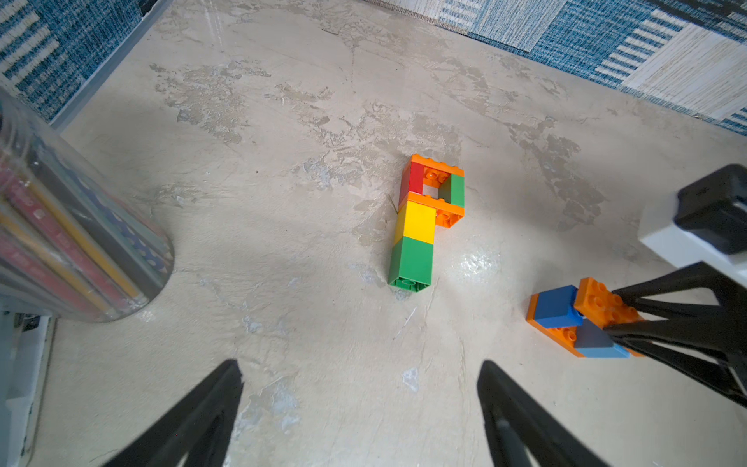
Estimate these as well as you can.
Prompt: Judging by the photo, are the gripper fingertips left of the green square at (456, 187) or right of it?
Response: Left

Prompt: Does the gripper lie to the left of the red square at (412, 179)?
Response: Yep

Prompt: which direction does the green block at (414, 260) need to go to line up with the gripper, right or left as seen in the picture?
Response: Left

Prompt: Advancing 30 cm: do the gripper fingertips stop short of the green square at (456, 187)?
Response: Nope

